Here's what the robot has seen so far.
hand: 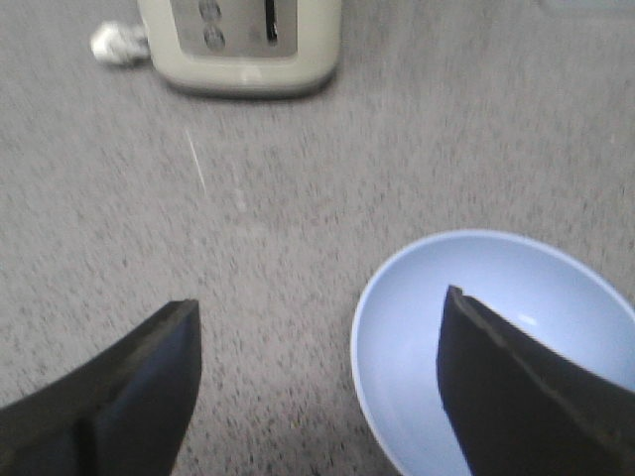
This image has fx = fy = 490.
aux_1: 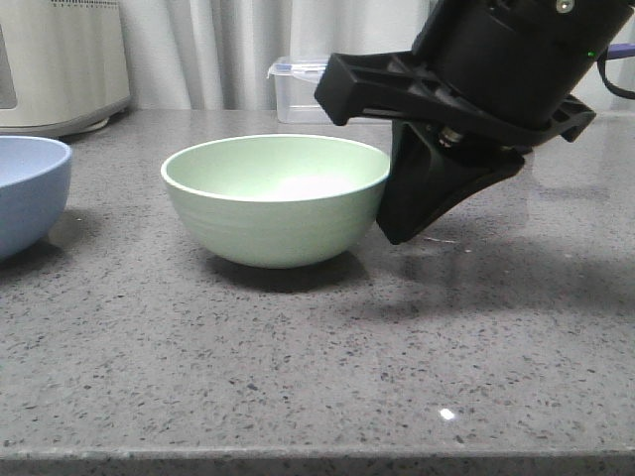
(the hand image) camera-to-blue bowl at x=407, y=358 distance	0.258 metres
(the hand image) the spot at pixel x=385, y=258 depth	0.303 metres
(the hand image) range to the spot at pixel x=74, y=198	0.328 metres
